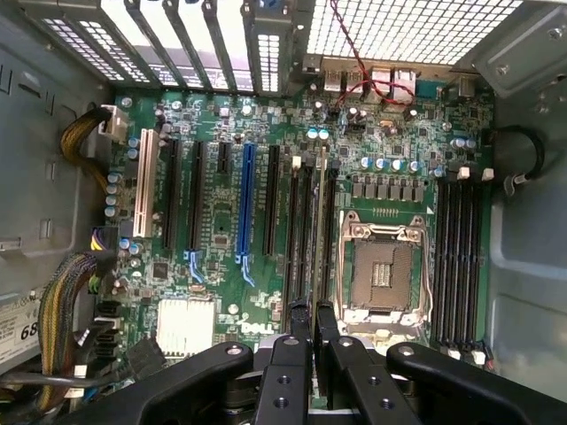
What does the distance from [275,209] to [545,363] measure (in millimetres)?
215

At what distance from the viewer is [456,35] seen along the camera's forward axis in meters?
0.22

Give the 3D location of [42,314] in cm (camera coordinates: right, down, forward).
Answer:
(-13.9, 5.7, 19.9)

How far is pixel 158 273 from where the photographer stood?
0.936 feet

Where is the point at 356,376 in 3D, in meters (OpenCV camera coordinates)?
(0.019, 0.041, 0.088)

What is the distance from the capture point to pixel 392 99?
26.8 centimetres

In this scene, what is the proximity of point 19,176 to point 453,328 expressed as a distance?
0.33 metres

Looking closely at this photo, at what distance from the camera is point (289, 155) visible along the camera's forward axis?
291mm

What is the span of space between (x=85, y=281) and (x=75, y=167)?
9.2 cm

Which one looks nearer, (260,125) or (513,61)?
(513,61)

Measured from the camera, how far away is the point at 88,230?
0.885 ft

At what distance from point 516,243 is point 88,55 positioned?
34.1 centimetres

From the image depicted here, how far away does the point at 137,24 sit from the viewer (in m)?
0.20

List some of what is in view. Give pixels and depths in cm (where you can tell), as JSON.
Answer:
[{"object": "socket", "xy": [382, 274], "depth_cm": 28.9}, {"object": "ram", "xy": [319, 230]}]

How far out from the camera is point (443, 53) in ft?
0.80

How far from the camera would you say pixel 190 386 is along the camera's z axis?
85 mm

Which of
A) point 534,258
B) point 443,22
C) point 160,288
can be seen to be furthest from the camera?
point 160,288

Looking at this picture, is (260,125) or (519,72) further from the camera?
(260,125)
